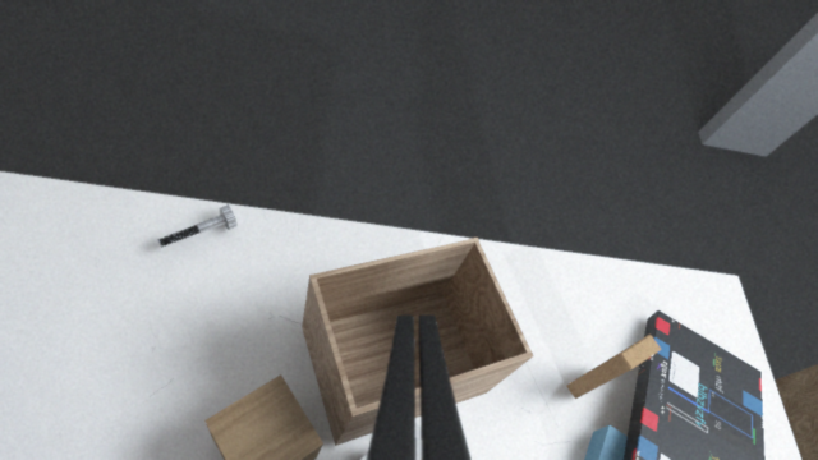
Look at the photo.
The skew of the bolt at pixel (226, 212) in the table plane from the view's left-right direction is 34°.
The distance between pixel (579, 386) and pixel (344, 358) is 0.136 metres.
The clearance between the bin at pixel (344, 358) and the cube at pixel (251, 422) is 0.011 metres.
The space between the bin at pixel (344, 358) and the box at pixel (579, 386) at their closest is 0.051 metres.
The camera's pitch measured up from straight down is 34°.
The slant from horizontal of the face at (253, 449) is 0°.
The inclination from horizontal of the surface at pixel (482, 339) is 90°.
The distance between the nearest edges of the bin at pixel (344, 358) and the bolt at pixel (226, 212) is 0.073 metres.
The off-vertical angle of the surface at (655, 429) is 79°.
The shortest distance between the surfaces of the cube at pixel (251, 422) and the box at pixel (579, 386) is 0.151 metres.
